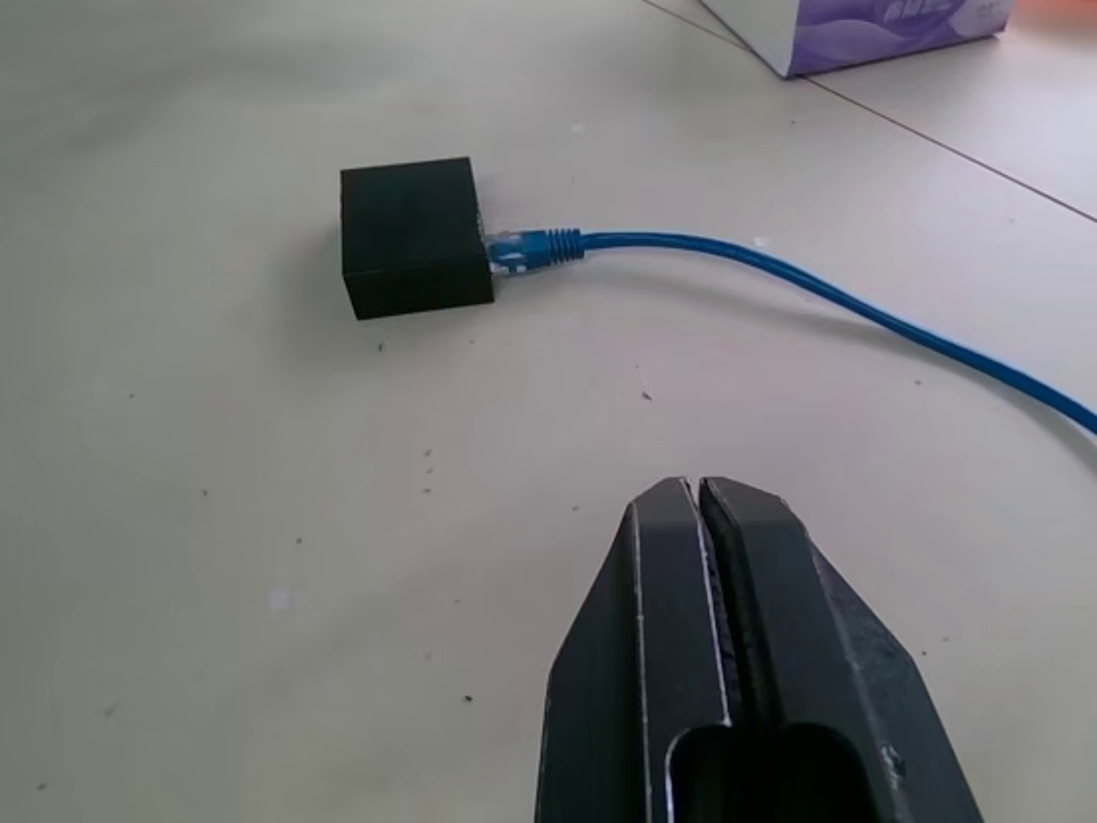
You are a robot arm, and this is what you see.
(1) Measured from the camera's view, what's the offset of the plug near (527, 247) from the box near (414, 237) in left/right, up/down and forward/back? (in m) Positive means left and down and forward.
Solution: [-0.033, +0.001, +0.009]
(2) If the fingers spread to 0.03 m, is the box near (414, 237) too wide for them?
Solution: Yes
